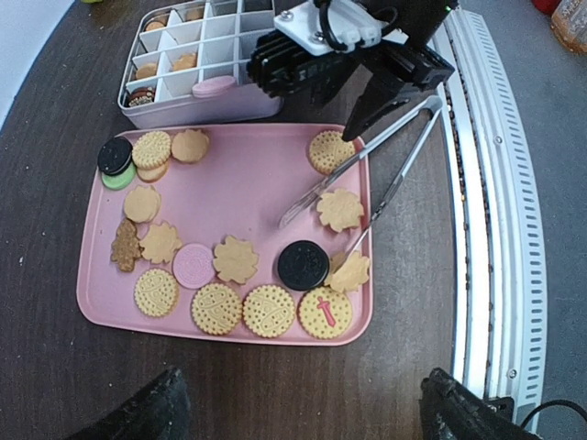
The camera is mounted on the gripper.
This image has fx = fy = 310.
Q1. If the gripper's shell got scuffed by the pale pink round cookie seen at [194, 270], which side, right or left in the camera's view, would the scuff most likely be on?
A1. left

Q2. To centre the pale pink round cookie in the photo, should the pale pink round cookie be slid right or left, as seen from the camera?
A2. right

